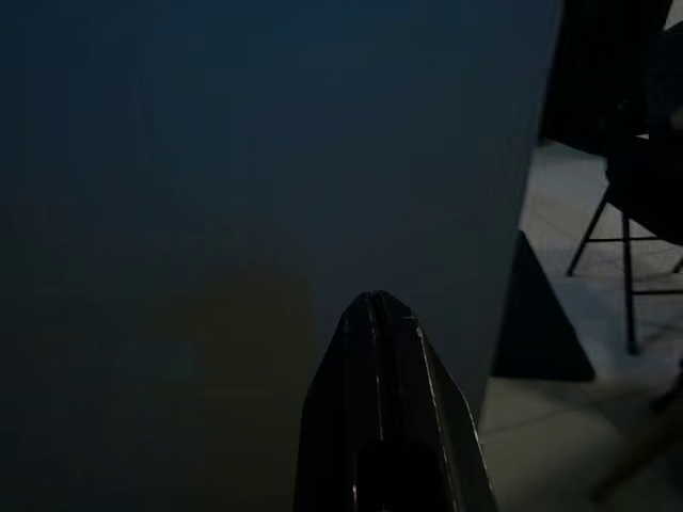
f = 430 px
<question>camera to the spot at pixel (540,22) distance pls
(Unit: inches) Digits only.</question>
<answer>10.2</answer>
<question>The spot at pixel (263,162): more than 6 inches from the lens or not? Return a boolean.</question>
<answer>True</answer>
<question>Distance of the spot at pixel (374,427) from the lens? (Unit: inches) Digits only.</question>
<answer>2.7</answer>
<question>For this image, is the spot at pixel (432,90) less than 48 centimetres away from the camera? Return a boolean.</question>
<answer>True</answer>
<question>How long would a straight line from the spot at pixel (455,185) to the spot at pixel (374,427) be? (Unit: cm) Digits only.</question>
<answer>26.0</answer>
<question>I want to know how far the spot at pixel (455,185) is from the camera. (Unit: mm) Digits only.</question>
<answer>305</answer>
